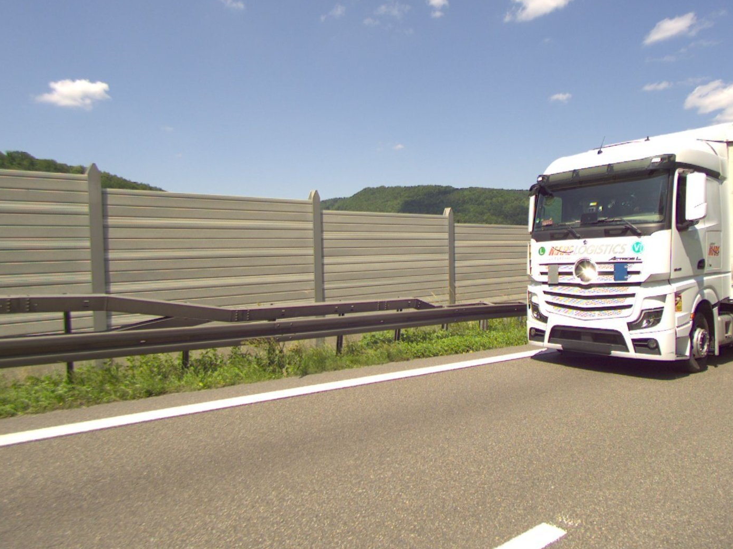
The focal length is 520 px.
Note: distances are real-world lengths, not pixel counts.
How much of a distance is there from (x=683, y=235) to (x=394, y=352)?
15.5 ft

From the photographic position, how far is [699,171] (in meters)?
7.38

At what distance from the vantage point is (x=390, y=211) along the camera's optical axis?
11.8 m

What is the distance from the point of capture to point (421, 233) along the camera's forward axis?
12.4 metres

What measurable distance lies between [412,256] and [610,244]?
5.16 m

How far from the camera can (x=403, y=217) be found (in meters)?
12.1

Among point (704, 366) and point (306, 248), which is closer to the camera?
point (704, 366)

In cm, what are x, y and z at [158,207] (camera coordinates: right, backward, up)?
(-341, -873, 107)

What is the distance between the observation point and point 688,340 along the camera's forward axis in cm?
765

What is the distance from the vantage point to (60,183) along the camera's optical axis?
7.87 m

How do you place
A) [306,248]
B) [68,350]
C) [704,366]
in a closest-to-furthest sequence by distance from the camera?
[68,350] < [704,366] < [306,248]

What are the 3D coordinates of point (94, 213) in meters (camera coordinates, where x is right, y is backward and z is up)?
(-4.16, -8.12, 0.90)

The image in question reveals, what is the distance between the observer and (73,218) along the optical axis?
799 centimetres

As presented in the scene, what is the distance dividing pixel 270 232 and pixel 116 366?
3.43 m

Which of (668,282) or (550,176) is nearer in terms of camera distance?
(668,282)

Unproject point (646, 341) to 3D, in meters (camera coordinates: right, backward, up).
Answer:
(4.69, -8.56, -1.09)

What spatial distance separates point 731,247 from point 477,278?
608 centimetres

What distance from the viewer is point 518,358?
8.92m

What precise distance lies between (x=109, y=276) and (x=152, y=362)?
6.38 feet

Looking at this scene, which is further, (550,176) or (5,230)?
(550,176)

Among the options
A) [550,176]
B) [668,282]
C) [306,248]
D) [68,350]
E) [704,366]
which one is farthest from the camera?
[306,248]

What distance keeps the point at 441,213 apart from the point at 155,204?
6.74m

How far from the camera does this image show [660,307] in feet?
24.3
